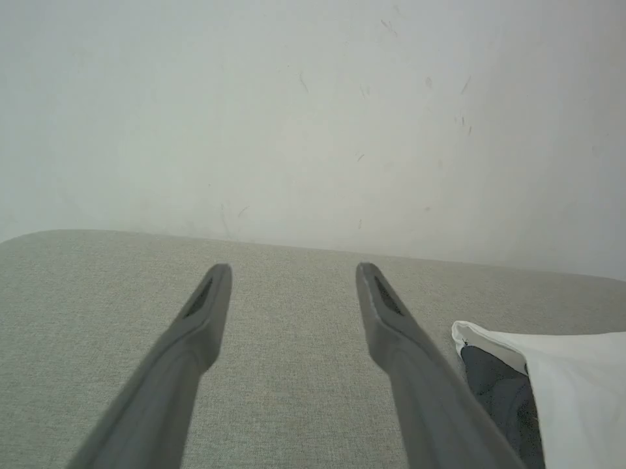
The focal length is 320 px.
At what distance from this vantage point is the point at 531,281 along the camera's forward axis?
0.483 metres

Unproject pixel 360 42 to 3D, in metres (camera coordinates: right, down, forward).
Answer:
(0.071, -0.291, 0.476)

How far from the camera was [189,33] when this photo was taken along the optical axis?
17.81 inches

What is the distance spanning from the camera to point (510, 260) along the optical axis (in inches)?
27.66

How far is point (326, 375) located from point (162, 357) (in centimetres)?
22.2

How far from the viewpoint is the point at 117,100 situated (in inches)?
19.33

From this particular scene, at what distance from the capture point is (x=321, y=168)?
572 millimetres

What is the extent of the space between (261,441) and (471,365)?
0.184 m

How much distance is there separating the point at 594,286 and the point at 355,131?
18.39 inches

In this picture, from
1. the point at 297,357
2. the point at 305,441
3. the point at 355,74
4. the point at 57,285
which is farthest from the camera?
the point at 355,74

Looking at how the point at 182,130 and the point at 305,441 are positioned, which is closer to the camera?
the point at 305,441

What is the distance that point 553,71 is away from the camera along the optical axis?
518 mm

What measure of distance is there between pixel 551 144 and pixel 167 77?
671 millimetres

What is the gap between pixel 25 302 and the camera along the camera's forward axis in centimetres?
30.1

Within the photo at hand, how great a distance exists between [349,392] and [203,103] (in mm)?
465

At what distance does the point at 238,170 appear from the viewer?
1.854 ft

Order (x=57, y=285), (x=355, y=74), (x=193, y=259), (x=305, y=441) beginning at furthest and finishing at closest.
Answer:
1. (x=355, y=74)
2. (x=193, y=259)
3. (x=57, y=285)
4. (x=305, y=441)

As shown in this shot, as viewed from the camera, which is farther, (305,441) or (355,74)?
(355,74)

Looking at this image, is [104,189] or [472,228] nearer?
[104,189]

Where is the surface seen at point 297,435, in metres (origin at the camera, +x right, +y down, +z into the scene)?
(-0.011, 0.138, 0.220)

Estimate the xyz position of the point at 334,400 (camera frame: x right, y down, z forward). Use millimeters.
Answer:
(16, 127, 246)

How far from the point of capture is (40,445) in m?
0.193

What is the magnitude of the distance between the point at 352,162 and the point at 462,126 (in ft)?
0.650
